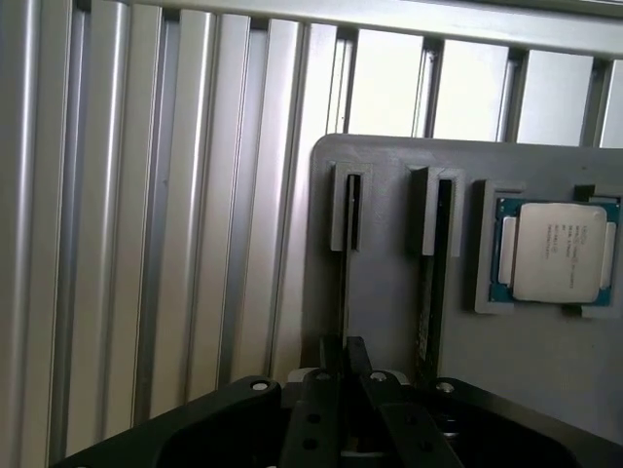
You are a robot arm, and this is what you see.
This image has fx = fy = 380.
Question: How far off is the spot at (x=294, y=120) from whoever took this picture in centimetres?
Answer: The camera is 17.7 cm from the spot at (x=294, y=120).

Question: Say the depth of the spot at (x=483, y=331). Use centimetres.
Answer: The depth is 17.6 cm.

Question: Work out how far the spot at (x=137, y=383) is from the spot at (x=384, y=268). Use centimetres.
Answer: Straight line: 13.0 cm.

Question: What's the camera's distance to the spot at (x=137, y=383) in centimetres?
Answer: 18.3 cm, roughly.

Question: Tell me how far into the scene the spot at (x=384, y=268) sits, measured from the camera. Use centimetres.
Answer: It's about 17.3 cm away.

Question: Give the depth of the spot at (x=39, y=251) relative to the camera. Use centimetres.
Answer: Somewhere near 17.8 cm.

